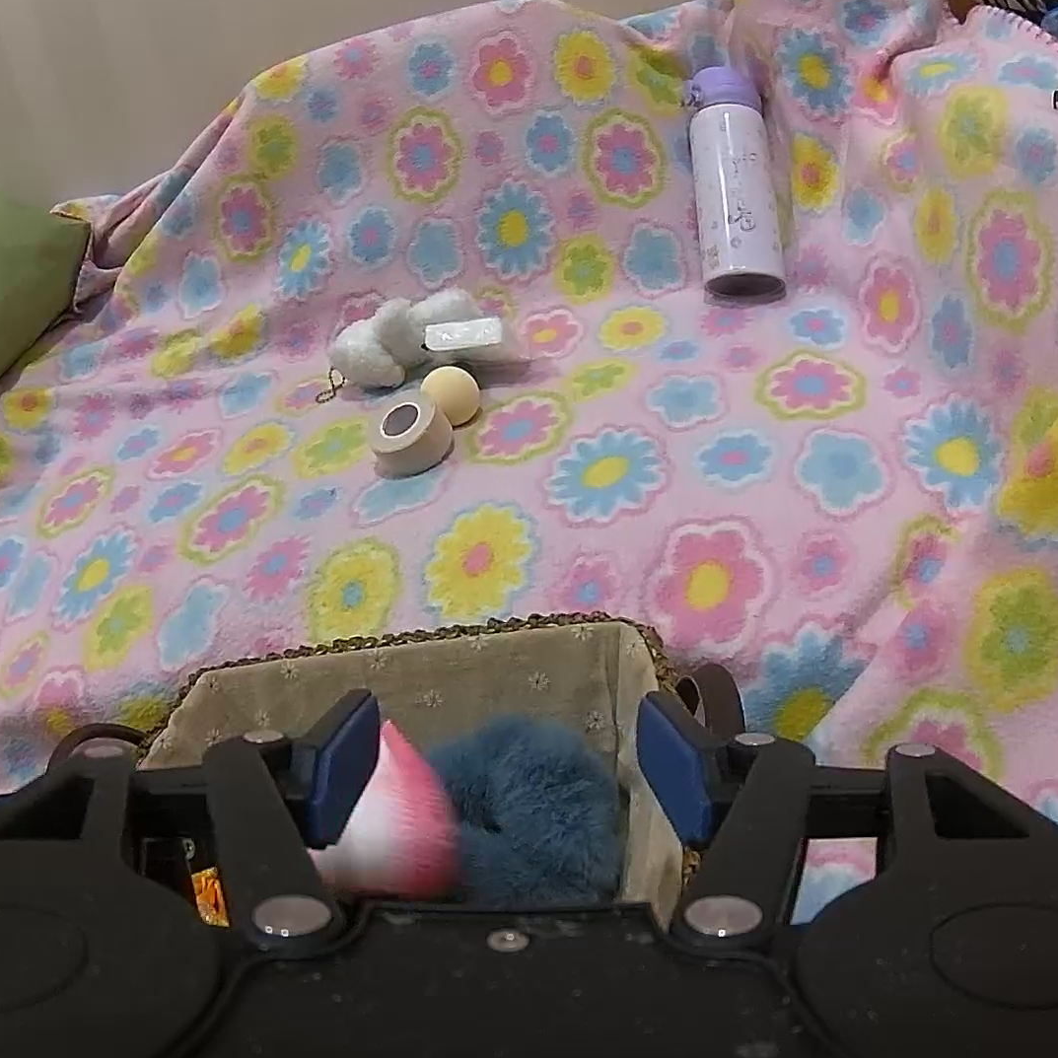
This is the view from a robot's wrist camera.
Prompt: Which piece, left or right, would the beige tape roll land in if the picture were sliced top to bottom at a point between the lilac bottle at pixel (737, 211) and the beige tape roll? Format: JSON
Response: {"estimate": "left"}

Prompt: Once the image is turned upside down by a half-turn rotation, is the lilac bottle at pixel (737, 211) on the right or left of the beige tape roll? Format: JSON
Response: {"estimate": "left"}

